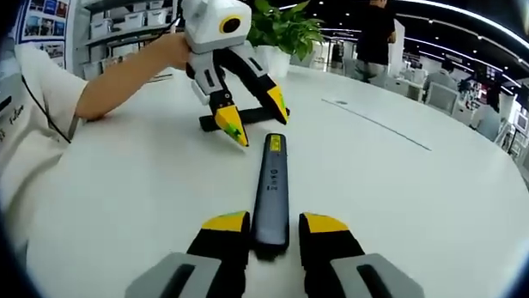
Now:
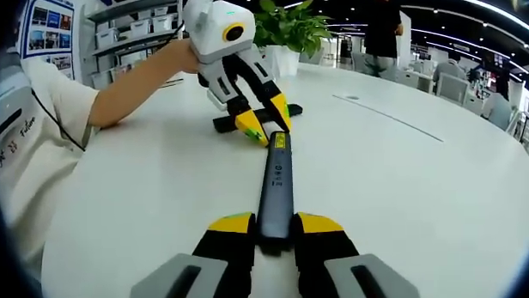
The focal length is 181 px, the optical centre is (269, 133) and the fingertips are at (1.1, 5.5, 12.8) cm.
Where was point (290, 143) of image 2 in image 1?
[286, 146]
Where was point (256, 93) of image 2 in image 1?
[248, 86]
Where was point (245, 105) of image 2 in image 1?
[228, 99]
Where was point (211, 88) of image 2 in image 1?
[197, 79]
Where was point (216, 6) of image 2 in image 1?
out of view
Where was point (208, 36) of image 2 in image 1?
[205, 25]
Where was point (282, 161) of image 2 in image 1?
[278, 165]
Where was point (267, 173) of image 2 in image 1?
[262, 176]
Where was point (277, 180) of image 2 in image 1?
[273, 185]
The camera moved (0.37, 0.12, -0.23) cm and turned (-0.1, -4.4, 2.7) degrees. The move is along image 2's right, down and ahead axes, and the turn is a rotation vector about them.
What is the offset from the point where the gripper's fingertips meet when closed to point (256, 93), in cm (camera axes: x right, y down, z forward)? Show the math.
In image 1: (248, 86)
Lens distortion: small
Without the rotation = (248, 86) rotated by (0.1, 4.4, -2.7) degrees = (260, 87)
Shift in y = 87 - 93 = -6 px, too small to triangulate
Estimated depth ≈ 23.5 cm
Right of the camera ≈ -1.8 cm
Down from the camera ≈ -5.3 cm
Offset = (right, down, depth) - fingertips = (-1.8, -5.3, 23.5) - (1.1, 5.5, 12.8) = (-2.9, -10.8, 10.7) cm
Between the fingers? no
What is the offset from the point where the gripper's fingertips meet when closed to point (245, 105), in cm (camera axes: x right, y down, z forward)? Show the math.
In image 1: (228, 99)
Lens distortion: small
Without the rotation = (228, 99) rotated by (0.1, 4.4, -2.7) degrees = (241, 101)
Shift in x = 241 - 245 = -4 px, too small to triangulate
Estimated depth ≈ 20.5 cm
Right of the camera = (x - centre x) * depth / focal length = (245 - 269) * 20.5 / 181 = -2.7 cm
Down from the camera = (y - centre y) * depth / focal length = (105 - 133) * 20.5 / 181 = -3.2 cm
Offset = (right, down, depth) - fingertips = (-2.7, -3.2, 20.5) - (1.1, 5.5, 12.8) = (-3.8, -8.7, 7.7) cm
Between the fingers? no
